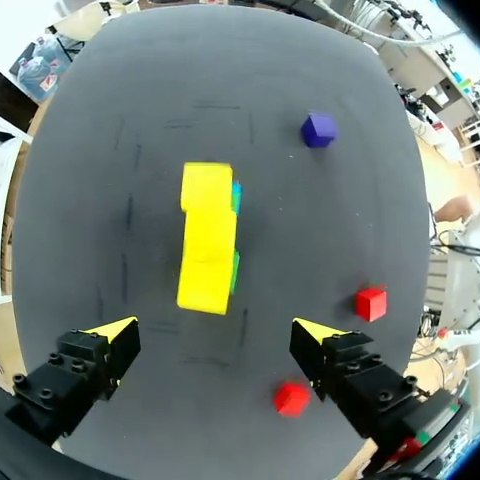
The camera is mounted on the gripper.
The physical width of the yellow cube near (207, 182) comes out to 31 millimetres.
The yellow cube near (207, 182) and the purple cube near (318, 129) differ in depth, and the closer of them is the yellow cube.
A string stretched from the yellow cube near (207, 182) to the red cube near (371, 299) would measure 216 millimetres.
